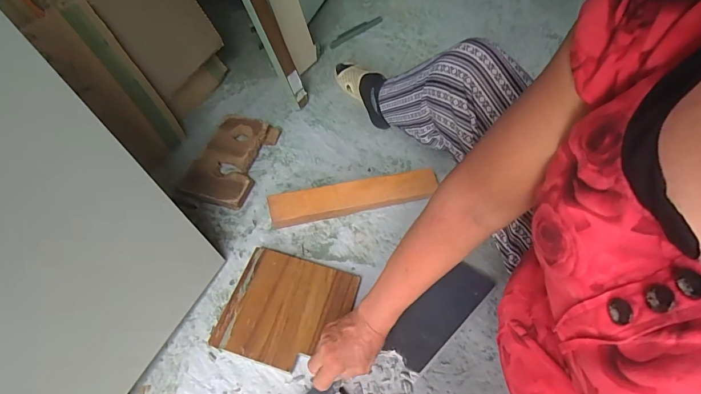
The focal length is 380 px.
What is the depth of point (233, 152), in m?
0.752
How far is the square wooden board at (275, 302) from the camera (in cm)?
58.9
